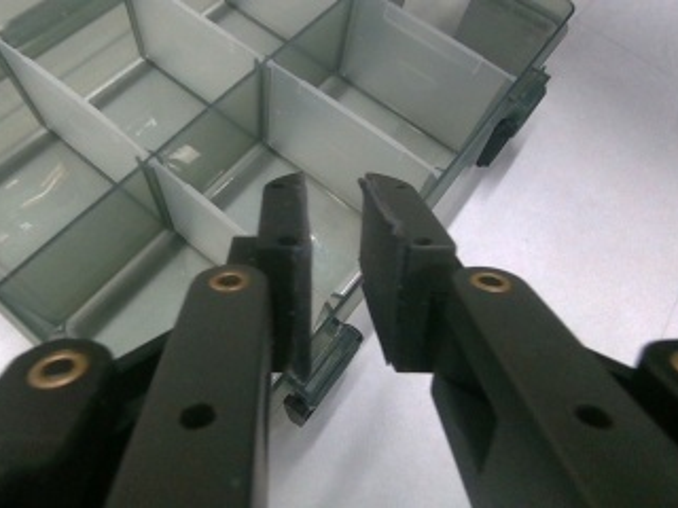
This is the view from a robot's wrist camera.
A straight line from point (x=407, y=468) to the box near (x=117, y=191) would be one hundred thirteen millimetres long.
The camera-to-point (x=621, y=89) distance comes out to two hundred nineteen millimetres.
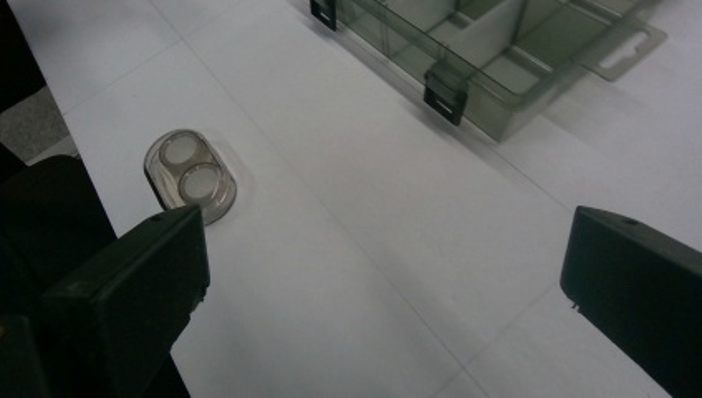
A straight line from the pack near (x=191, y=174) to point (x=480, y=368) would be one hundred seventy-nine millimetres long.
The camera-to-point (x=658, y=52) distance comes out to two hundred eleven millimetres.
